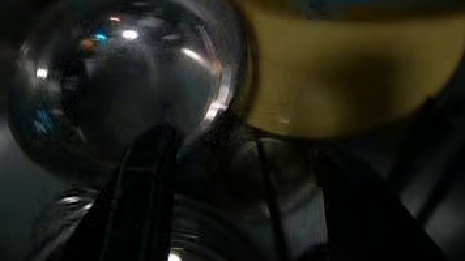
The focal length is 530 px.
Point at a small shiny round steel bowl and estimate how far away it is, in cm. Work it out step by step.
Position in the image: (139, 50)
Opposite edges: (10, 100), (243, 31)
Apparent size = sqrt((243 - 10)**2 + (100 - 31)**2) = 243 px
True size ~ 15.4 cm
Distance from the camera = focal length * true size / apparent size = 530 * 15.4 / 243 = 33.6 cm
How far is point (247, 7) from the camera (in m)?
0.397
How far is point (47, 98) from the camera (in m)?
0.346
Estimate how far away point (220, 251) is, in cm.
28.4
